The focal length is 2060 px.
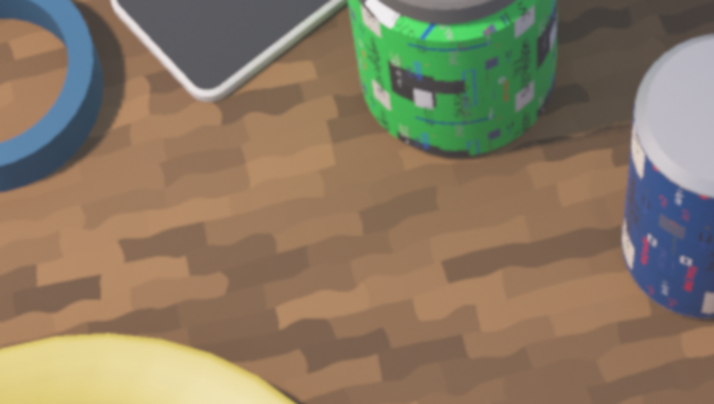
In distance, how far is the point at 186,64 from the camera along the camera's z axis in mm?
890

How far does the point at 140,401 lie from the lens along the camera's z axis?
2.692ft

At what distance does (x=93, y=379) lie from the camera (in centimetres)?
82.3

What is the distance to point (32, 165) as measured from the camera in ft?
2.85

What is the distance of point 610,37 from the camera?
2.916ft

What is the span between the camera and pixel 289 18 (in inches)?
35.26

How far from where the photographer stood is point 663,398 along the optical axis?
81.9 cm
